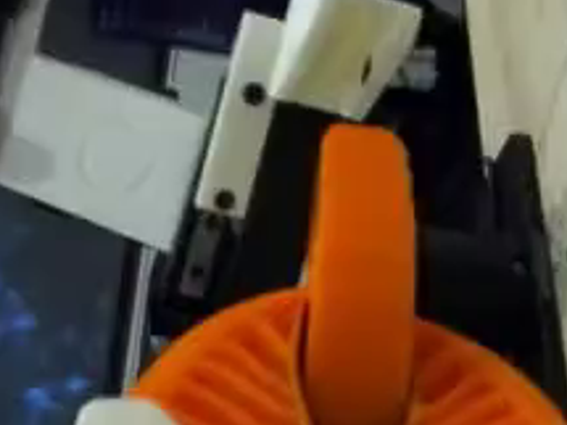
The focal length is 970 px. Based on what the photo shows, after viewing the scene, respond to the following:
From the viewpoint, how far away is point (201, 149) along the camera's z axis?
1.218 ft

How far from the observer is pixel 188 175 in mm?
377

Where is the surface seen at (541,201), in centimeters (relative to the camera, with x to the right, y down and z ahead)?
(14.5, -0.6, 53.9)

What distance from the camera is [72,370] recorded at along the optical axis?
99.62 inches

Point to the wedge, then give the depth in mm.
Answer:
(362, 320), 139 mm

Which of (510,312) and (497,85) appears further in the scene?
(497,85)

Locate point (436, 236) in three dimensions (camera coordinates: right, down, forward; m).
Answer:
(0.084, 0.013, 0.528)

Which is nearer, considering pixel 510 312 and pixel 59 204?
pixel 59 204

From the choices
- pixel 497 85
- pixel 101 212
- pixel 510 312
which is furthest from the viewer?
pixel 497 85

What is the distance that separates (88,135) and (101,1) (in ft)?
6.856

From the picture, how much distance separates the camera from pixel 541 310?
1.607ft

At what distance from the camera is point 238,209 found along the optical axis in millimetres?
356

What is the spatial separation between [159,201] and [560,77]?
0.271 m

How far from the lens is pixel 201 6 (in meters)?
2.403

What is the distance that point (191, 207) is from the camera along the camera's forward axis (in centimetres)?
37.1

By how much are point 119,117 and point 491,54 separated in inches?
14.05

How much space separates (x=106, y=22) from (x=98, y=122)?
213.9cm

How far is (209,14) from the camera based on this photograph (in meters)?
2.428
